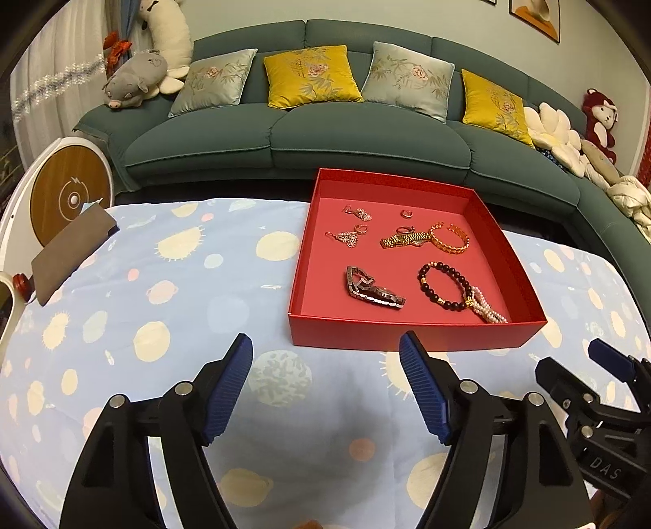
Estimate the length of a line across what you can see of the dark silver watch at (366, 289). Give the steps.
Physical size: about 5.7 cm
Opposite edges: (345, 275), (394, 308)
Size in the image = sqrt((394 - 345)^2 + (308 - 275)^2) = 59 px
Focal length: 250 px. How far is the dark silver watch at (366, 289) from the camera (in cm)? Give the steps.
Distance = focal length * physical size / size in the image = 250 * 5.7 / 59 = 24.2 cm
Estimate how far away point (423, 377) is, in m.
0.083
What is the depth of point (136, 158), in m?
0.751
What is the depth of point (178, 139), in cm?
73.9
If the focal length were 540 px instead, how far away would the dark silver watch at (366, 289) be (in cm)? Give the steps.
Distance = focal length * physical size / size in the image = 540 * 5.7 / 59 = 52.2 cm
